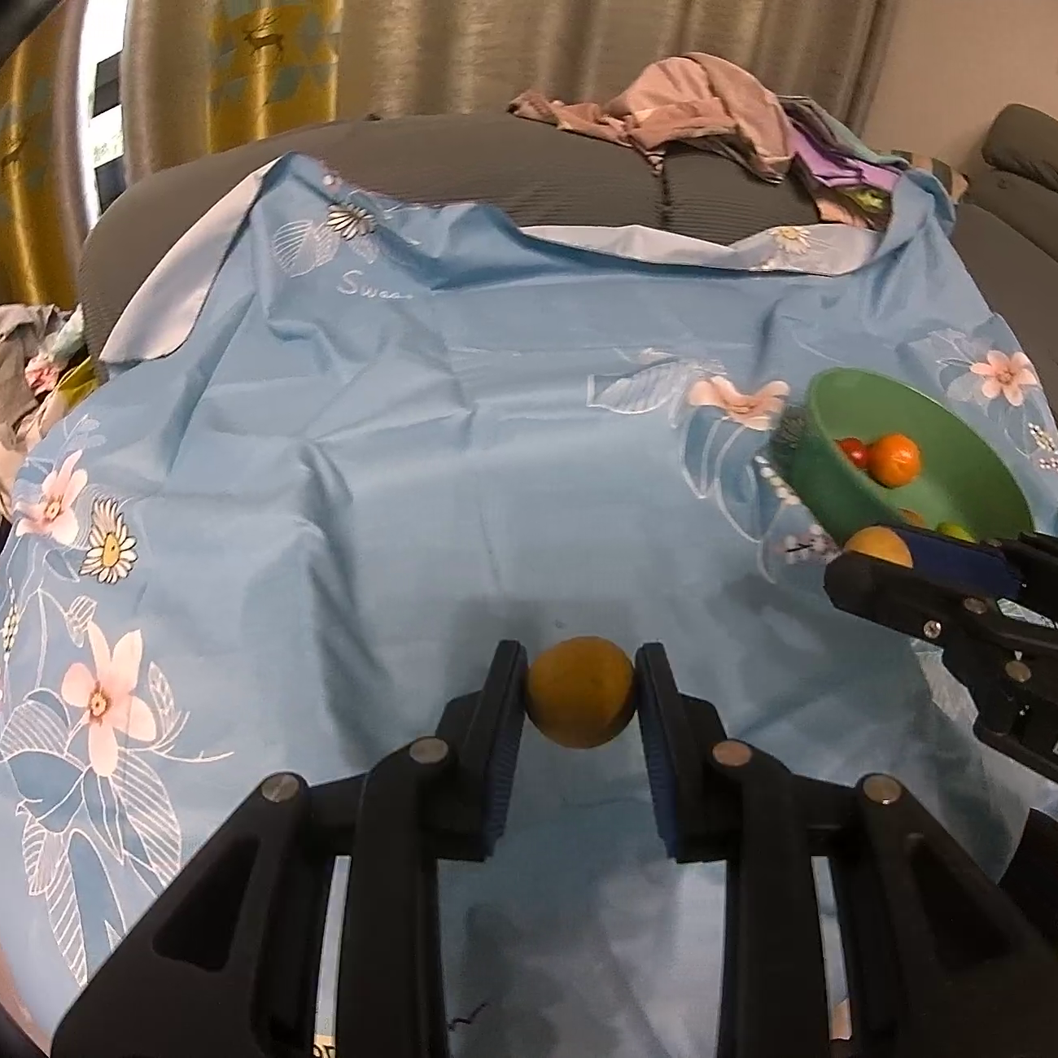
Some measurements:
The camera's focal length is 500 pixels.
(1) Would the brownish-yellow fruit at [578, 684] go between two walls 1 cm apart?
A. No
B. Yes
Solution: A. No
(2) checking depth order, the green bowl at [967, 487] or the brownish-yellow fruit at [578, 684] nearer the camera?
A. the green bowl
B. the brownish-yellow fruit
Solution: B. the brownish-yellow fruit
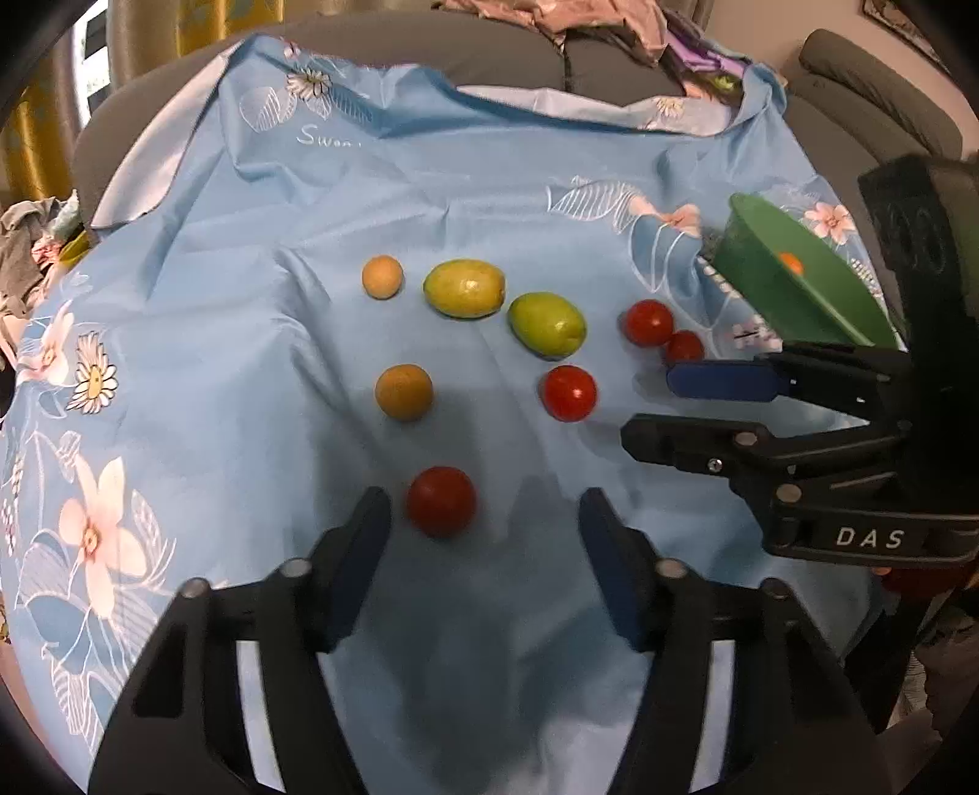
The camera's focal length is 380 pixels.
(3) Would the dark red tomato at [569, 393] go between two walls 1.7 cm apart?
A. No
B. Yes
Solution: A. No
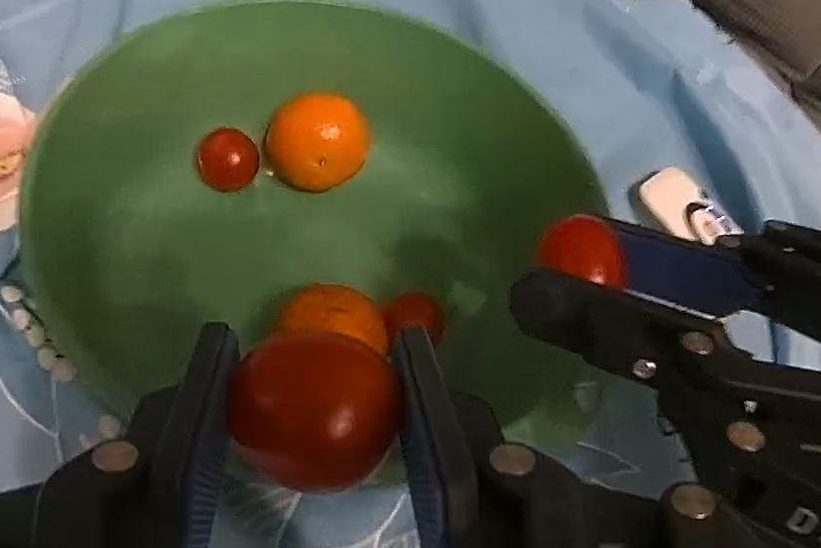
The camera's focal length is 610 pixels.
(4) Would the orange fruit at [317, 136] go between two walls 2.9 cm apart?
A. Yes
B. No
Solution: B. No
